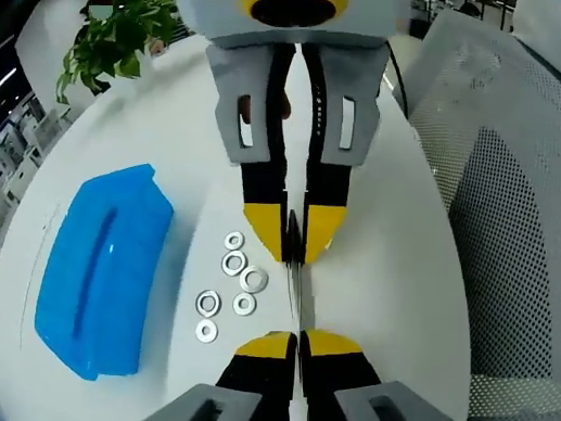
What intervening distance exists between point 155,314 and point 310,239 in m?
0.130

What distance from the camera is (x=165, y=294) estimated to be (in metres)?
0.152

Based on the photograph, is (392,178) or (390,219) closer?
(390,219)

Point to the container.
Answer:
(101,270)

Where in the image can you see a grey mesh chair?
[509,239]

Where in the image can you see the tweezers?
[298, 302]

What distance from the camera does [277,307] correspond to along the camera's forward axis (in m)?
0.136

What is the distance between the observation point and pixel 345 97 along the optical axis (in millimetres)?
95

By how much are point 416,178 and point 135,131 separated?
0.428 m

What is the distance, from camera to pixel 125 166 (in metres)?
0.271

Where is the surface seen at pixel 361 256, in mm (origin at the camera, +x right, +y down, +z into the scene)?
(55, 31, 146)

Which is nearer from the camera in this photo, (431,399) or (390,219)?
(431,399)

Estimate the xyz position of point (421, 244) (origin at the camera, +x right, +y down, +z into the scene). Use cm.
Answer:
(10.2, 2.3, 14.2)

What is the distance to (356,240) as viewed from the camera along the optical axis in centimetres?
15.4

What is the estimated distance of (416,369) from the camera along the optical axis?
0.312 feet

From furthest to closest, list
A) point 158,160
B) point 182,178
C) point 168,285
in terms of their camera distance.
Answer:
point 158,160, point 182,178, point 168,285

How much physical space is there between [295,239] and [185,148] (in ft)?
0.626

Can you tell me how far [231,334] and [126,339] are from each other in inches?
3.19

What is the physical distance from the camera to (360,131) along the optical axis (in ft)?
0.332

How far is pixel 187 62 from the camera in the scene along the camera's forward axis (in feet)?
1.916
